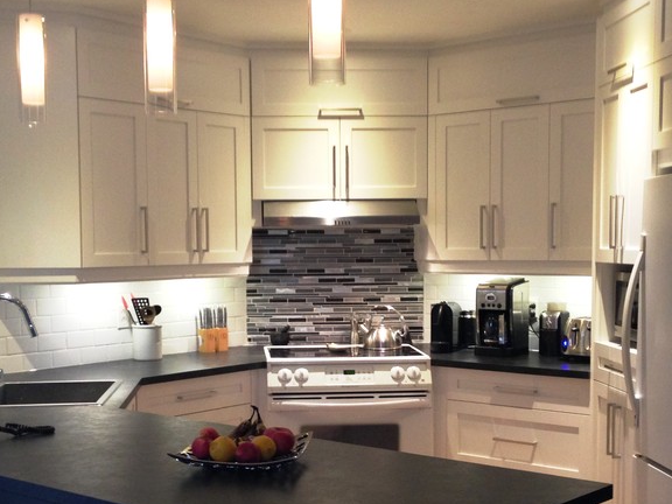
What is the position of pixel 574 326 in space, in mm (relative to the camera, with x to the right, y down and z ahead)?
(1191, 372, 4805)

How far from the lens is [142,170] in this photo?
4.54 m

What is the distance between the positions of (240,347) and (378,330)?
82 centimetres

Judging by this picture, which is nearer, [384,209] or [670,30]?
[670,30]

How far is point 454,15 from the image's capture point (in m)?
4.48

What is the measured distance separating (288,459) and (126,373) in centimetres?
215

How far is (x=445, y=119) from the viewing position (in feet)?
16.5

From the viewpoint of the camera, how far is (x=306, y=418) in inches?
183

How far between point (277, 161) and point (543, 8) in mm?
1520

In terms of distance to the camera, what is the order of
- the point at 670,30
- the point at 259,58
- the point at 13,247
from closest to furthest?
the point at 670,30, the point at 13,247, the point at 259,58

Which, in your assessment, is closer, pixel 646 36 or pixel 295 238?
pixel 646 36

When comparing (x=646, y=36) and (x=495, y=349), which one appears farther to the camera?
(x=495, y=349)

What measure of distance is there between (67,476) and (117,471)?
12cm

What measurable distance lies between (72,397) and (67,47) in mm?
1540

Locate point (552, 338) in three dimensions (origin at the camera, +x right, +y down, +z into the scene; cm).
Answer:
(110, 44, 488)

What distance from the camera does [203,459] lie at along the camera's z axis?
2.34 m

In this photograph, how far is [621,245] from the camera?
4.00 meters

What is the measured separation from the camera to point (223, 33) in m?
4.78

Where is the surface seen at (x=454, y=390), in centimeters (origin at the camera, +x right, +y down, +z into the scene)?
(59, 70, 480)

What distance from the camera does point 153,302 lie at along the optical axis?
199 inches

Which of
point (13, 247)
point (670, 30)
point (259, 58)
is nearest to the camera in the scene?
point (670, 30)

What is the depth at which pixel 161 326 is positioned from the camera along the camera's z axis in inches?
197

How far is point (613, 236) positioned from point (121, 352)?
2.47 metres
